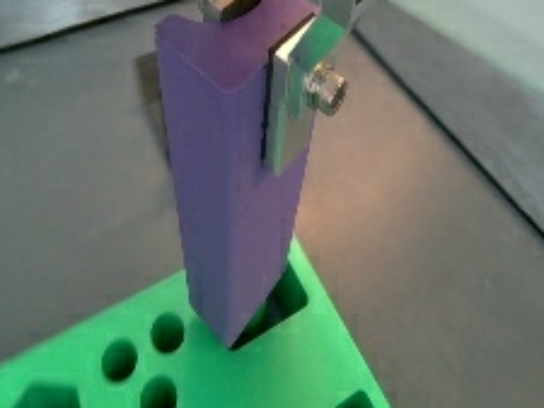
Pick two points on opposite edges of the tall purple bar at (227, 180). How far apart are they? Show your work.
Actual size ≈ 14.2 cm
Edges: (220, 338), (235, 20)
Size in the image = √((235 - 220)² + (338 - 20)²) = 318 px
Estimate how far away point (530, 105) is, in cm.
36.0
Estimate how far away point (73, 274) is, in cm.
31.6
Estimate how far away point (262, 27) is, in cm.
12.7
